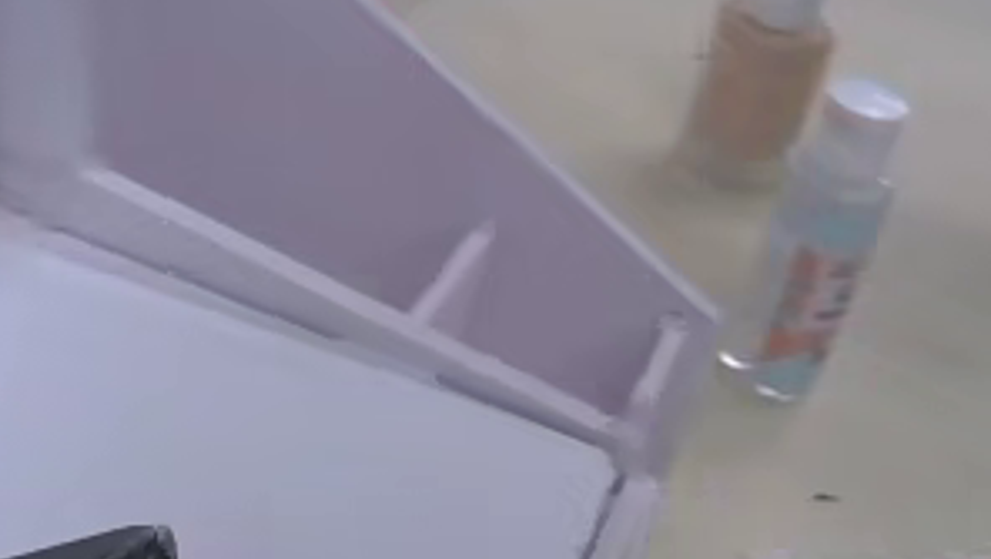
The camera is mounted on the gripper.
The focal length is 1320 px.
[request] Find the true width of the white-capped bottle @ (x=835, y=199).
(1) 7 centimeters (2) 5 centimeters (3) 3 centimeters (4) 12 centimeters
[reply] 3
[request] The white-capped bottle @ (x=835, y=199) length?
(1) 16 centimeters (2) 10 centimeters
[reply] 2
